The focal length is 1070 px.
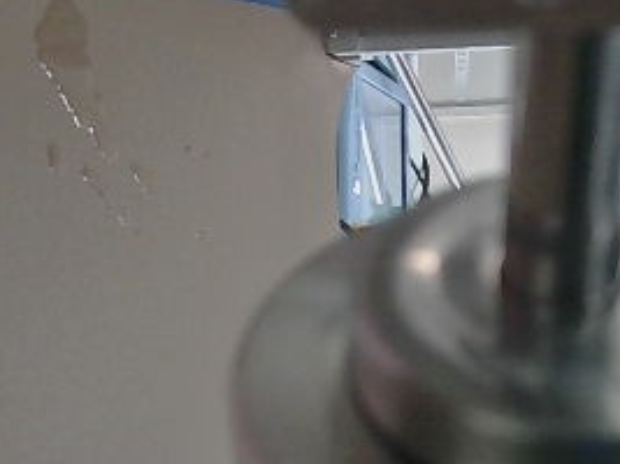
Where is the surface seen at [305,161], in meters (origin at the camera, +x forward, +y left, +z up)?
(0.641, 0.002, 0.042)

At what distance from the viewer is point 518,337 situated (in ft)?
0.406

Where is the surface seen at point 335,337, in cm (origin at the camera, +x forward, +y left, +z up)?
(13.9, -0.3, -1.4)

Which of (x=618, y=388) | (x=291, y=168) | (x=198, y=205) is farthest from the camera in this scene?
(x=291, y=168)

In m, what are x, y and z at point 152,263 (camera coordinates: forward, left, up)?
(0.458, 0.065, -0.013)

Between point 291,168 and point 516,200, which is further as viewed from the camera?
point 291,168

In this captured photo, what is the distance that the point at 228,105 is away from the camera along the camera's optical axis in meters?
0.538

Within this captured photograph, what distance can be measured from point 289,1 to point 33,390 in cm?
28.0

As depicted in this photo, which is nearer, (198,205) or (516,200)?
(516,200)

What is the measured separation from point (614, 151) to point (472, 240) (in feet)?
0.080

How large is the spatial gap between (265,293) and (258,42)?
133 mm

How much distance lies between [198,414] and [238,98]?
0.159 meters

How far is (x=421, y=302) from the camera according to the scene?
130mm

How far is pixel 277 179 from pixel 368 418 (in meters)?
0.477

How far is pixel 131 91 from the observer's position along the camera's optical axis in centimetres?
44.4

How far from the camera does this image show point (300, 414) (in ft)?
0.426

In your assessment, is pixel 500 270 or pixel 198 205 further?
pixel 198 205

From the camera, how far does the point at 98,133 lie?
41.9 centimetres

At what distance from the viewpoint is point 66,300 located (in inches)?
15.60

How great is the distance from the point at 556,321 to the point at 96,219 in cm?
31.1

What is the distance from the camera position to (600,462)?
0.111m

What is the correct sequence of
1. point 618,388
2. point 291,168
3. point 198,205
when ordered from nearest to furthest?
point 618,388 → point 198,205 → point 291,168

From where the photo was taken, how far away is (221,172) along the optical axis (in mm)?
528
